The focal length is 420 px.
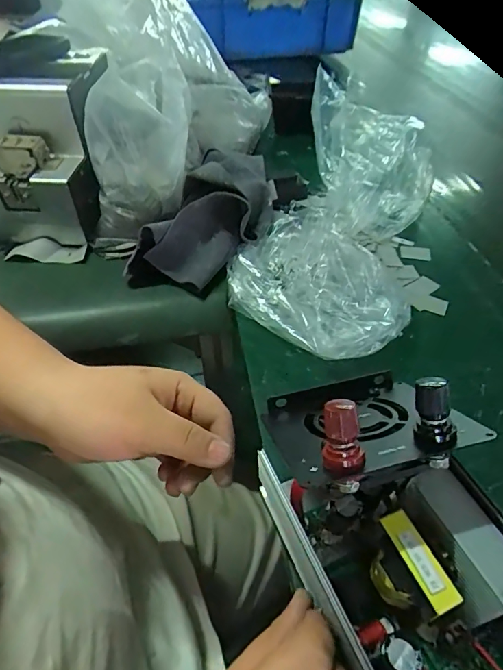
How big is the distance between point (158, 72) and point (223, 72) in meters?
0.199

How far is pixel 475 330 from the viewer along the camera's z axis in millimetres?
386

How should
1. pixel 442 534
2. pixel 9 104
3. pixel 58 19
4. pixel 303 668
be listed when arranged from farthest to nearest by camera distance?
pixel 58 19
pixel 9 104
pixel 442 534
pixel 303 668

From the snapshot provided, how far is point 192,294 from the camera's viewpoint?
41.7 cm

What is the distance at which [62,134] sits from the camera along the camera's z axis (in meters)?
0.436

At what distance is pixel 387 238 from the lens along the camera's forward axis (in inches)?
19.48

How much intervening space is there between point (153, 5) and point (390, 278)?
47.2 cm

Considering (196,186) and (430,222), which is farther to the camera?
(430,222)

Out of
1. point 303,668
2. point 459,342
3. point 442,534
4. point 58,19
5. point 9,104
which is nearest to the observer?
point 303,668

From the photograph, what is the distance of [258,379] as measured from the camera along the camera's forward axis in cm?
36.4

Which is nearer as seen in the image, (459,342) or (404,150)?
(459,342)

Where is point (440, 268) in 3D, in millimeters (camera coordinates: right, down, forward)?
(208, -74, 464)

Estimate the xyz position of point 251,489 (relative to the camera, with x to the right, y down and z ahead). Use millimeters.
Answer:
(0, 198, 540)

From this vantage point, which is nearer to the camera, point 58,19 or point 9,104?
point 9,104

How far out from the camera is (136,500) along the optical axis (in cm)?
41.8

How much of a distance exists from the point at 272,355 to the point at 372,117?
0.364 m

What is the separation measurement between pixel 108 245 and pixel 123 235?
20mm

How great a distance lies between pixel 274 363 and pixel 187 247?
15.5 cm

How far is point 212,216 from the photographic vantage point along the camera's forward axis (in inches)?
16.80

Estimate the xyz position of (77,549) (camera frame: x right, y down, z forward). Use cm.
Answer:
(-11.4, 14.1, 27.7)

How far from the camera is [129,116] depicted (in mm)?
404

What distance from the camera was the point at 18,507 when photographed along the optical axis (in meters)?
0.275

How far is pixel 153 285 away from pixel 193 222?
7.5 centimetres
